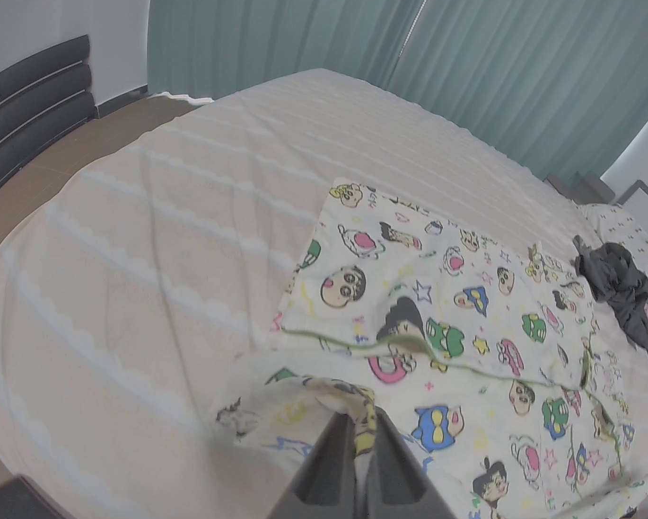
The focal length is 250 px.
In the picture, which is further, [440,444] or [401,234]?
[401,234]

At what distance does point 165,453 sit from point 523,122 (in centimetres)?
186.9

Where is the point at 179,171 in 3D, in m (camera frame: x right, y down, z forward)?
(-0.189, -0.116, 0.293)

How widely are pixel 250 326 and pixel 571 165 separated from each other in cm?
213.5

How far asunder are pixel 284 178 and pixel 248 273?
0.543 feet

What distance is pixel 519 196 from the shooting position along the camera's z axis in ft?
2.02

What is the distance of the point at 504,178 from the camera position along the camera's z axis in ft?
2.24

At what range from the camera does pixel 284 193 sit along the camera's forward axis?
306 mm

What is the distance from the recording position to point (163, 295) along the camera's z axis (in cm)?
18.2

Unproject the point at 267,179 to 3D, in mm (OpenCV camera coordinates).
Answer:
(-76, -106, 319)

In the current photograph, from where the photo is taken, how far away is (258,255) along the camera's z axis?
0.23 m

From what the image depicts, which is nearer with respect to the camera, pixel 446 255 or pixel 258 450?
pixel 258 450

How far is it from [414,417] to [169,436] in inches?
6.66

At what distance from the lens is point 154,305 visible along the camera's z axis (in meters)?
0.17

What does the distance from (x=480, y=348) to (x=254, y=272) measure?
0.24m

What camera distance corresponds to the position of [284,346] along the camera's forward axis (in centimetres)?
17.8

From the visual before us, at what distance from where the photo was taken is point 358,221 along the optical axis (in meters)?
0.30

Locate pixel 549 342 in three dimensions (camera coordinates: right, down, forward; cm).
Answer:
(31.2, 11.1, 24.2)

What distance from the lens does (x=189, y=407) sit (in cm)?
13.5

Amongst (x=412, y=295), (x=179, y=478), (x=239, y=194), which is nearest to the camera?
(x=179, y=478)

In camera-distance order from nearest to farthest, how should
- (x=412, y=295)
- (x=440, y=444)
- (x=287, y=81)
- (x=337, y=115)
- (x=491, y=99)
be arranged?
1. (x=440, y=444)
2. (x=412, y=295)
3. (x=337, y=115)
4. (x=287, y=81)
5. (x=491, y=99)

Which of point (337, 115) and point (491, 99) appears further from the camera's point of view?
point (491, 99)

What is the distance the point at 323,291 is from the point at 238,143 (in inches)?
11.76
